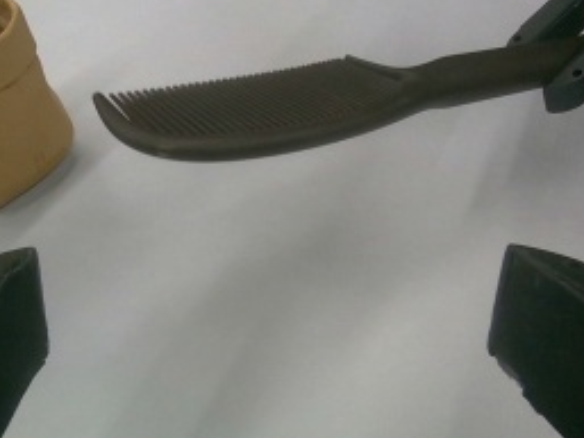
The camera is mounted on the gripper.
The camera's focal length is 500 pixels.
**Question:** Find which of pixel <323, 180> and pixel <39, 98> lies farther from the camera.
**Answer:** pixel <323, 180>

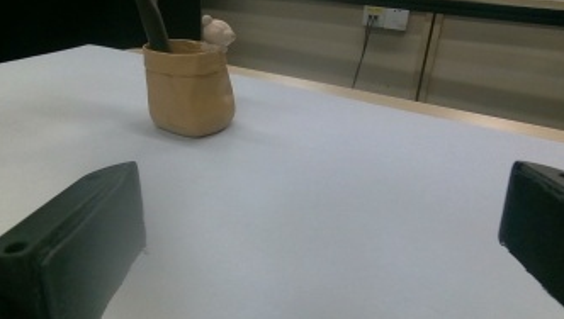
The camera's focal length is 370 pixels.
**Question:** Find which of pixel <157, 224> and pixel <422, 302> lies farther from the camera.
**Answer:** pixel <157, 224>

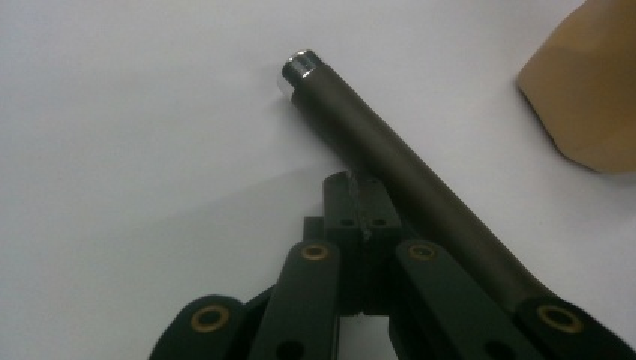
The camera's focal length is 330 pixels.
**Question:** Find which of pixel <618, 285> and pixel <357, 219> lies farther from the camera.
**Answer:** pixel <618, 285>

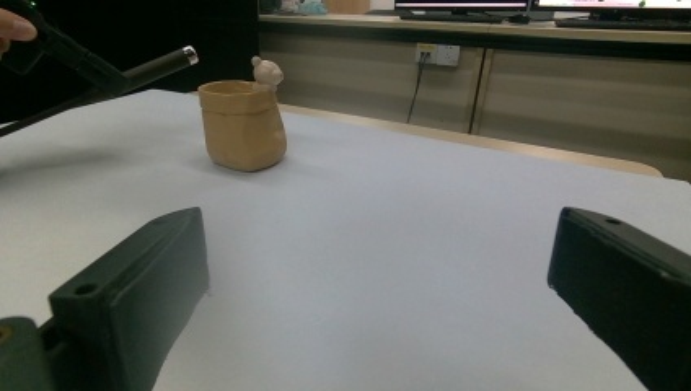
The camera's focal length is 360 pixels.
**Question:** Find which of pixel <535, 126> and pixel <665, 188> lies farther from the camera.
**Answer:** pixel <535, 126>

